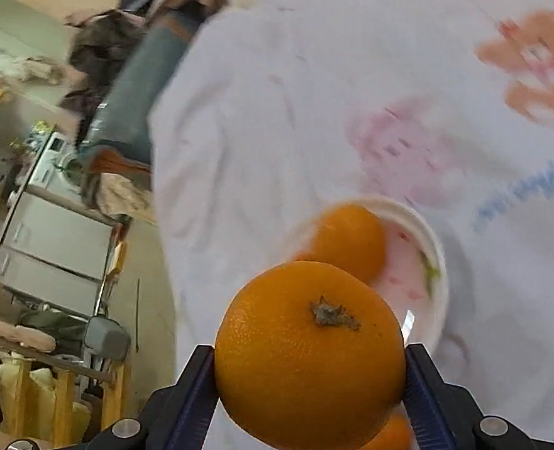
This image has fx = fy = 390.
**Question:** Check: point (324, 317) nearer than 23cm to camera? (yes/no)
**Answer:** yes

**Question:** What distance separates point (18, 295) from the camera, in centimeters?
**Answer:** 203cm or so.

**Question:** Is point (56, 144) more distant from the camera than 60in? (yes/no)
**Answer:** yes

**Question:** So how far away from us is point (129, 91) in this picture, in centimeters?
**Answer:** Close to 62cm.

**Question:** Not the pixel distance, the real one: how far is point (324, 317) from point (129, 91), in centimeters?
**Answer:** Around 64cm, point to point.

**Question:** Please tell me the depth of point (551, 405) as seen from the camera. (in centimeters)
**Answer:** Approximately 16cm.

